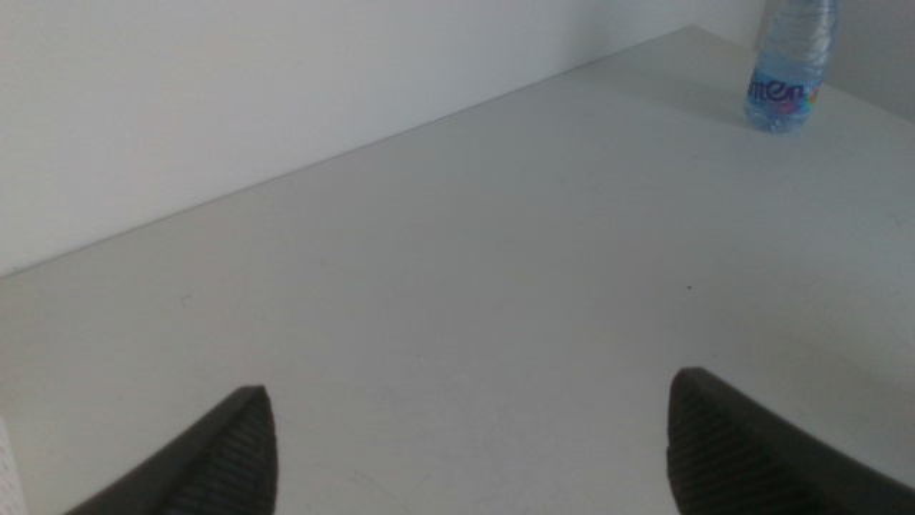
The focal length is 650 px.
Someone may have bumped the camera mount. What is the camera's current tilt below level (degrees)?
43
